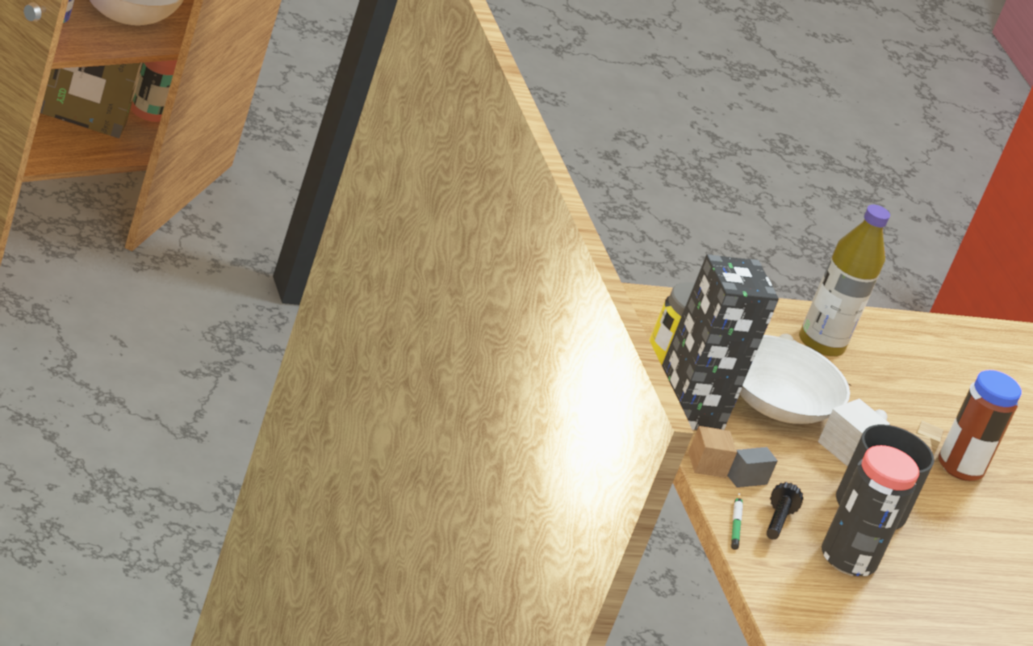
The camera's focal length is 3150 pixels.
How far does the camera sit from the surface at 703,418? Answer: approx. 12.3 feet
What depth would a depth sensor at the camera report for the surface at 779,283? Answer: approx. 18.7 feet
How far back from the lens is the pen at 737,522? Answer: approx. 11.9 feet
How far is the jar at 980,425 from where the picture was taken? Answer: approx. 12.5 feet
What's the z-distance of the cube at 712,451 from the camera? Answer: approx. 12.1 feet
Depth to the surface at 945,462, please. Answer: approx. 12.6 feet
I need to know which is nearer the camera, the surface at 1024,385 or the surface at 707,572. Answer: the surface at 1024,385
So how far away from us is the box at 718,337 in this picture? Answer: approx. 12.1 feet
